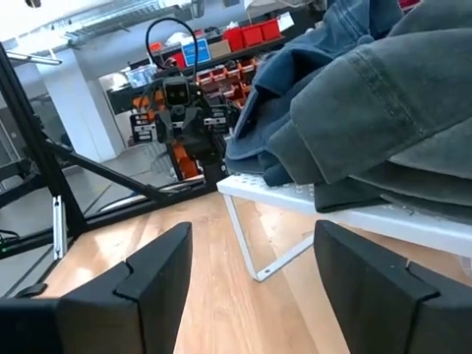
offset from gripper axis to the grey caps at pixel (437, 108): right by 10 cm and up by 3 cm
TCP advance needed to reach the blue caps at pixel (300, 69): 20 cm
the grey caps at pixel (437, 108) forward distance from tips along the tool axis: 7 cm
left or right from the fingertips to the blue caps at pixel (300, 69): right
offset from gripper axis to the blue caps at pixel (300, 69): right by 6 cm and up by 5 cm
